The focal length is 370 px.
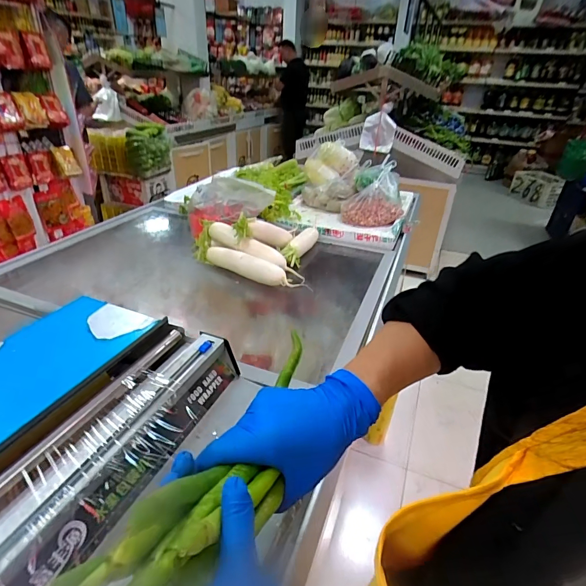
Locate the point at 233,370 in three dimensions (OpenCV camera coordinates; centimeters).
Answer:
(-9.0, 11.6, 56.5)

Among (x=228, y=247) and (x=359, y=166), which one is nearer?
(x=228, y=247)

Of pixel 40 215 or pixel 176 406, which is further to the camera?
pixel 40 215

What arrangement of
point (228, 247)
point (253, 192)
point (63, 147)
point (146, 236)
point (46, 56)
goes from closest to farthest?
point (228, 247)
point (253, 192)
point (146, 236)
point (46, 56)
point (63, 147)

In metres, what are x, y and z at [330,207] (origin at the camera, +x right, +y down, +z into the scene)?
(0.149, -0.341, 1.497)

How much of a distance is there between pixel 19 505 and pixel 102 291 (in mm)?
922

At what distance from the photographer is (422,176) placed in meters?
2.628

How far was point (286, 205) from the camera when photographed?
1.378 metres

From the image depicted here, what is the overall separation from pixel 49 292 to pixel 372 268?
97.4cm

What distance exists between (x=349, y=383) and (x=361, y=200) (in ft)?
3.860

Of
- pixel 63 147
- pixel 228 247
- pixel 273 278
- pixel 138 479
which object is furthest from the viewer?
pixel 63 147

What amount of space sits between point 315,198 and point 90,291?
899mm

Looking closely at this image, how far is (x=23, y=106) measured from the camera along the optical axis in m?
1.797

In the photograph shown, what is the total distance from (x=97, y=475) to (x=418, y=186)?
251.1 cm

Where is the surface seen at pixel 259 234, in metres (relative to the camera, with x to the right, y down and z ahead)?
(-0.095, -0.165, 1.049)

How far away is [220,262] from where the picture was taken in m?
1.026

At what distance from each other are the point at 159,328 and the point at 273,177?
1106 millimetres

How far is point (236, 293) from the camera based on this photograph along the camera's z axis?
1.108m

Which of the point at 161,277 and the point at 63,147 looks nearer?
the point at 161,277

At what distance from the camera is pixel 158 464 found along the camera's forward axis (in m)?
0.427

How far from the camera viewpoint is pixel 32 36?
1.800 m

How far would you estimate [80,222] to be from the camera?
2.322 m

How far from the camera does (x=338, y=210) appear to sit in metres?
1.496
